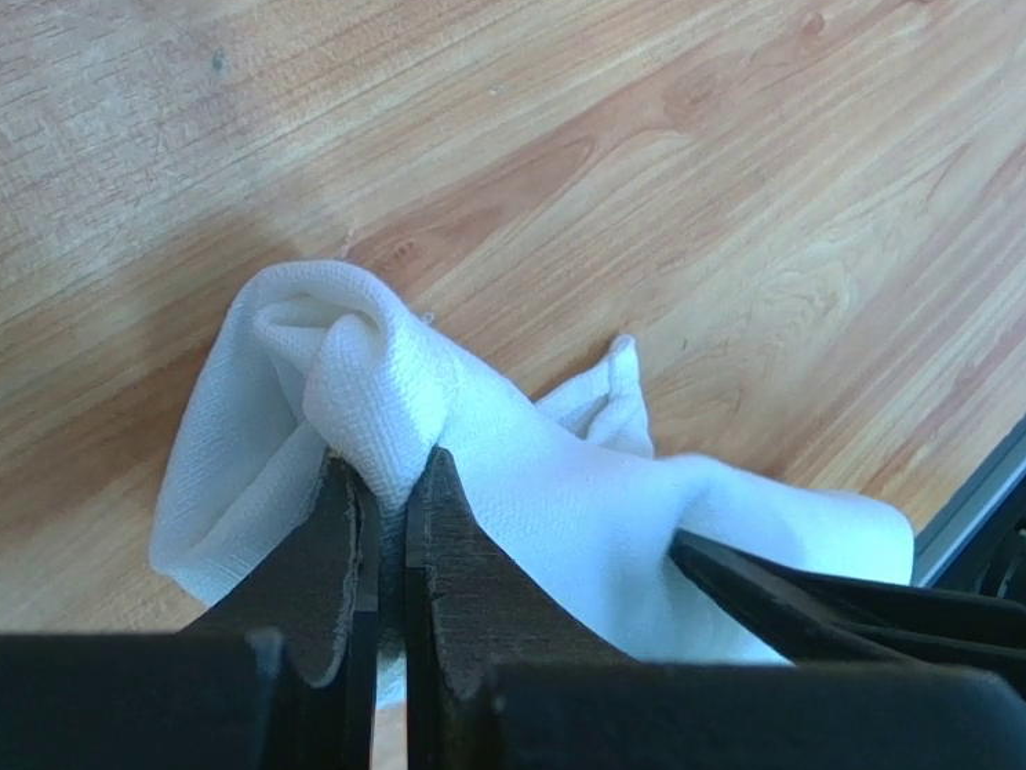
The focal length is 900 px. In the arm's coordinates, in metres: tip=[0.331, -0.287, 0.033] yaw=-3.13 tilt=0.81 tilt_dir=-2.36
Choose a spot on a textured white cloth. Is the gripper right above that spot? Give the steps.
Textured white cloth: at (335, 374)
Spot straight below the gripper: (320, 419)
Error right in the image ≈ -0.017 m
Error up in the image ≈ 0.023 m
Image right, in the arm's axes = (cos(yaw), sin(yaw)) = (cos(-3.13), sin(-3.13)) = (-1.000, -0.012)
Image up, in the arm's axes = (-sin(yaw), cos(yaw)) = (0.012, -1.000)
Move = error right · image right + error up · image up = -0.017 · (-1.000, -0.012) + 0.023 · (0.012, -1.000) = (0.017, -0.023) m
New position = tip + move = (0.331, -0.287) + (0.017, -0.023) = (0.348, -0.310) m
Distance to move = √(0.017² + (-0.023)²) = 0.029 m
Lined up (within 0.02 m)? 0.029 ≥ 0.02, so no
